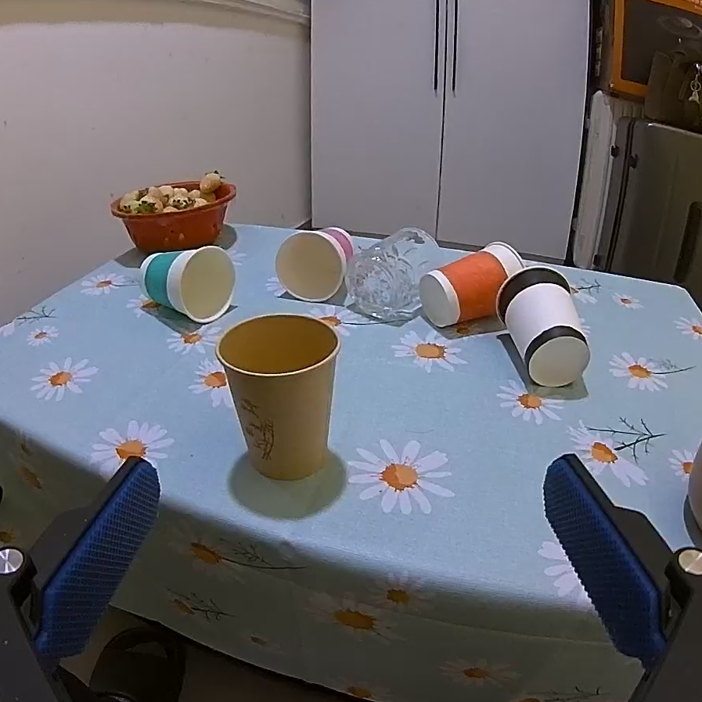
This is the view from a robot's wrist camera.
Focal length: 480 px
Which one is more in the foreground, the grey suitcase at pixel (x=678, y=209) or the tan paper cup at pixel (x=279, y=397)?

the tan paper cup

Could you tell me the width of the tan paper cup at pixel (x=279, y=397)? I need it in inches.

around 2.3 inches

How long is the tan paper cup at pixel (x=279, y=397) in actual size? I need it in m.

around 0.102 meters

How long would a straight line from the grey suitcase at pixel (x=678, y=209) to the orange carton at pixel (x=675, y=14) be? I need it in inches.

around 24.1 inches

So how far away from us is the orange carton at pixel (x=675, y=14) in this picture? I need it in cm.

around 91.6 centimeters

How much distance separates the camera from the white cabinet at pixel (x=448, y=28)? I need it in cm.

around 142.1 centimeters

